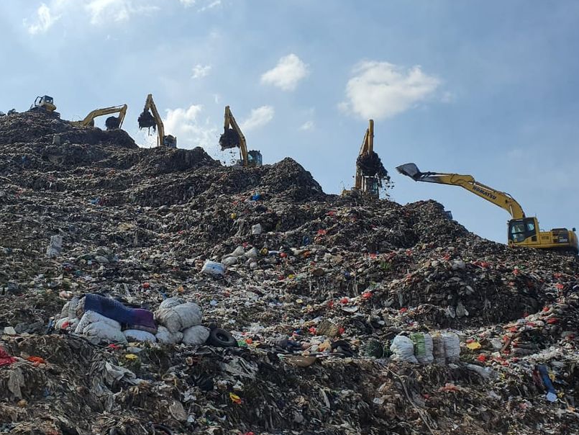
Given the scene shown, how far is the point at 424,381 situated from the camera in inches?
267

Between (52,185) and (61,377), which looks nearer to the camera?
(61,377)

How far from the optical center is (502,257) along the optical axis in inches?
518

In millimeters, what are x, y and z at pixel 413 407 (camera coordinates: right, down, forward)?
(1359, 2067, 6293)

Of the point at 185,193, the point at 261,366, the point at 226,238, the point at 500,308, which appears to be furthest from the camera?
the point at 185,193

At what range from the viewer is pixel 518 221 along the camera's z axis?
52.3ft

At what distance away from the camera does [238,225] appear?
1455 cm

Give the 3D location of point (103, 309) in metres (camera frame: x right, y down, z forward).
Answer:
(-2.20, 1.08, 6.70)

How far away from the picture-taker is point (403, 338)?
7496 millimetres

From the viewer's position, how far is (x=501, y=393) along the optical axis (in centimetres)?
689

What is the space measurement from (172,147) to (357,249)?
40.6 feet

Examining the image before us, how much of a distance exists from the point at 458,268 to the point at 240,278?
4.35m

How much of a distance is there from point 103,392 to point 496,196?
1480 centimetres

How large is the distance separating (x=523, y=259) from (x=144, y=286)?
869 centimetres

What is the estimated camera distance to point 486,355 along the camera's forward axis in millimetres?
8084

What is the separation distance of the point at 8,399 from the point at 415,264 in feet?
27.9

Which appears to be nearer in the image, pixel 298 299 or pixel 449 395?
pixel 449 395

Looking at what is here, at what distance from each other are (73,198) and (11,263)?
7725mm

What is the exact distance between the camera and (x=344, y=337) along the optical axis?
8453 mm

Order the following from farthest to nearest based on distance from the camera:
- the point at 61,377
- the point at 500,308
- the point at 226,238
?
1. the point at 226,238
2. the point at 500,308
3. the point at 61,377

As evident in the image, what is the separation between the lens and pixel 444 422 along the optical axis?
6.19 m

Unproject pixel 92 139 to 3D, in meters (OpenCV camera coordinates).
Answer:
(-8.57, -3.40, 24.25)
